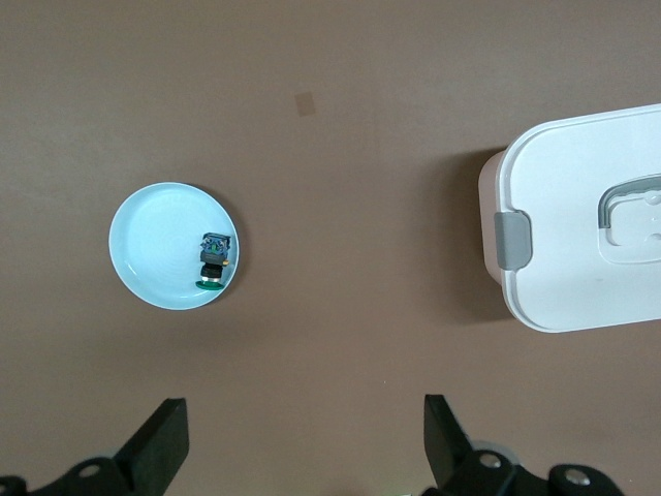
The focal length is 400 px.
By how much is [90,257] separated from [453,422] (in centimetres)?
61.6

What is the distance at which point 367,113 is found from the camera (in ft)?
1.826

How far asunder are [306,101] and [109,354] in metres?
0.488

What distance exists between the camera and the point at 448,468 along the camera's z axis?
0.116 metres

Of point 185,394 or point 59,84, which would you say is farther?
point 185,394

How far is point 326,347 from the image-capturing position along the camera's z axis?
2.038 feet

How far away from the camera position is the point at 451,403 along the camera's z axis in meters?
0.641

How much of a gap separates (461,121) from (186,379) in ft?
1.863

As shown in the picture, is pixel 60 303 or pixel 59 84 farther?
pixel 60 303

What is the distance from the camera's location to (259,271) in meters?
0.598

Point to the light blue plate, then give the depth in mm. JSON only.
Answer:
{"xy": [155, 248], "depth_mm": 589}

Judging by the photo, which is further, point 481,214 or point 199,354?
point 199,354

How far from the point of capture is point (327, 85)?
550 millimetres

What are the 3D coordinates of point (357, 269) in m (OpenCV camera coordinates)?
(0.036, 0.025, 0.598)

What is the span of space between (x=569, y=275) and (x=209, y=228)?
0.470 meters

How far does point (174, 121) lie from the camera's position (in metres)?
0.557

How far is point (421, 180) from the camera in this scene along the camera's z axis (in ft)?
1.884

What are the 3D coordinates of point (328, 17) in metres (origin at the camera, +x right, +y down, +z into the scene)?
(-0.006, -0.316, 0.533)
